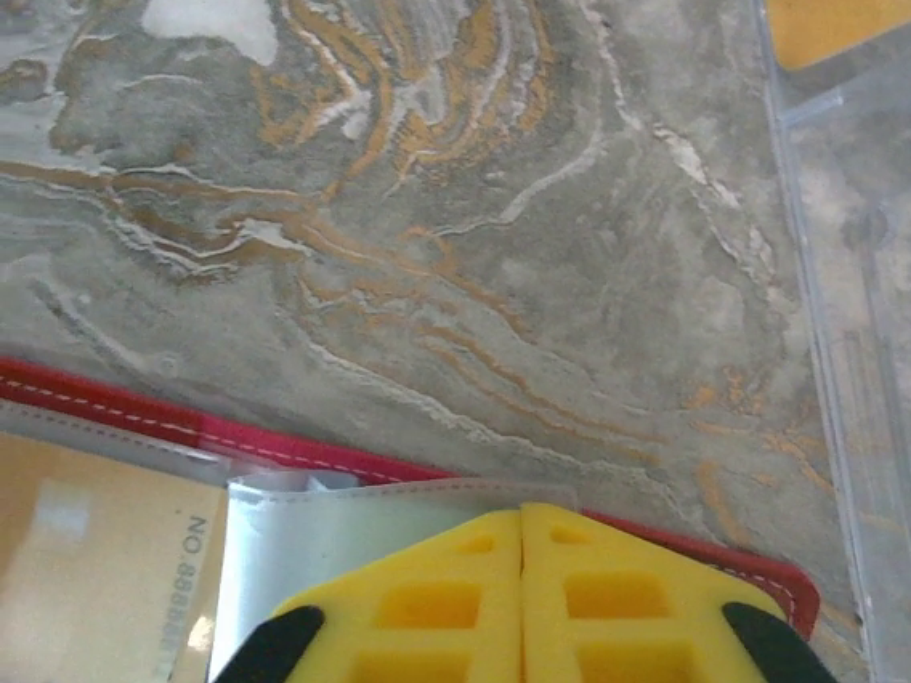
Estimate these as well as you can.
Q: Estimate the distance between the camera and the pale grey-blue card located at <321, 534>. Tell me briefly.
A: 9.5 centimetres, roughly.
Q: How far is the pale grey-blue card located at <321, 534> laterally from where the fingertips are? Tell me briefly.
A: Close to 3.1 centimetres left.
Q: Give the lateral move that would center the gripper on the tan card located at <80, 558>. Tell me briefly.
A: Maybe 6.6 centimetres left.
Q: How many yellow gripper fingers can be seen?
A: Two fingers
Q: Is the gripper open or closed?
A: It is closed
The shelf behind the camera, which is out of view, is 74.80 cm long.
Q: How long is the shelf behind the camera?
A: The shelf behind the camera is 74.80 cm long.
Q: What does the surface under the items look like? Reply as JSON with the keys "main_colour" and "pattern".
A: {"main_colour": "grey", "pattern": "marbled, with white and orange-brown veins"}
